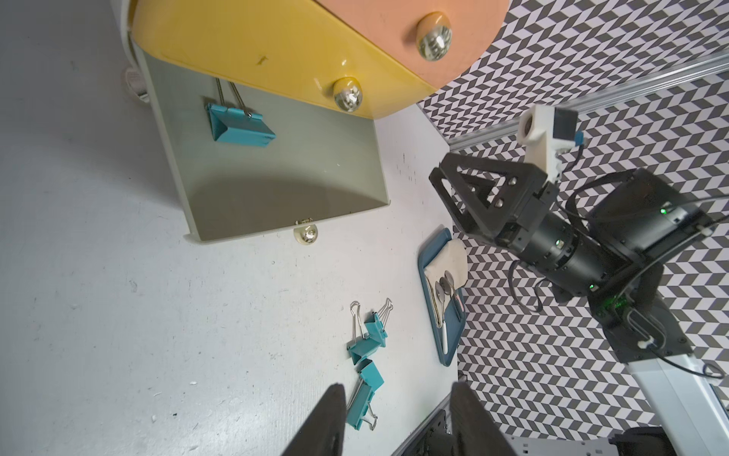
From the camera's view, which side of the gripper, right or left, is the same side the blue binder clip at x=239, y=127 is on? left
Answer false or true: in the wrist camera view, the gripper is to the left of the blue binder clip. false
